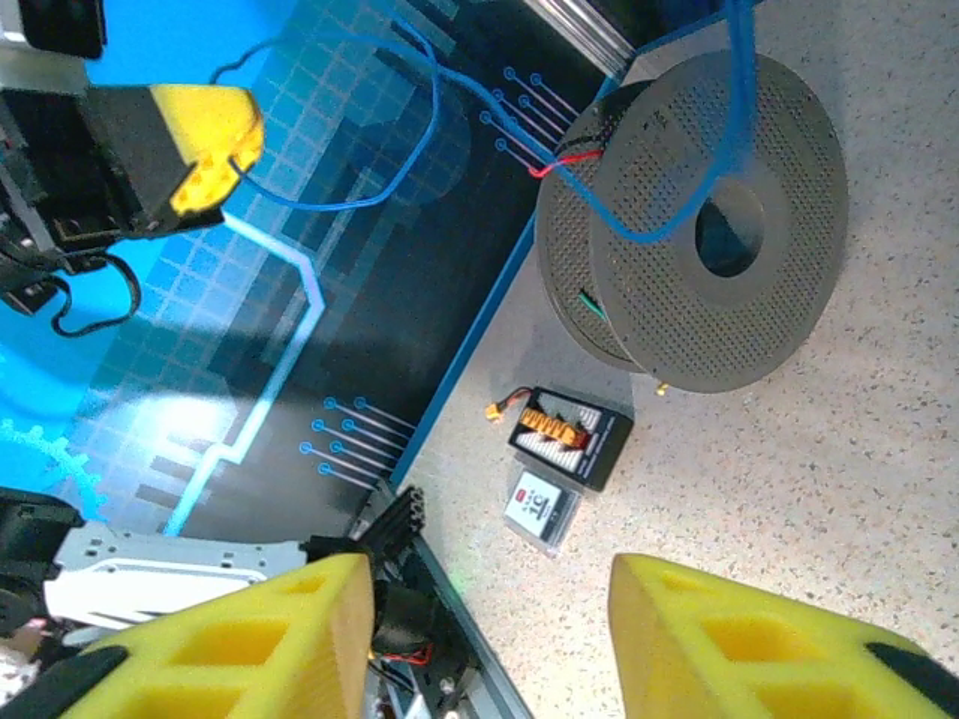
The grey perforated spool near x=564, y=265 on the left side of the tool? no
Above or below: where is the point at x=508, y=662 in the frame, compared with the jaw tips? In the frame, the point at x=508, y=662 is below the jaw tips.
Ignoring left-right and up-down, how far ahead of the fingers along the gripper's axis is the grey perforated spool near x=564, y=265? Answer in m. The grey perforated spool near x=564, y=265 is 0.305 m ahead.
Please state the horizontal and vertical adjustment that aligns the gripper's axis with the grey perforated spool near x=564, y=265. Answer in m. You'd move 0.051 m to the right and 0.039 m down.
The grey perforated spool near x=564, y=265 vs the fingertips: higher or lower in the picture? The grey perforated spool near x=564, y=265 is higher in the picture.
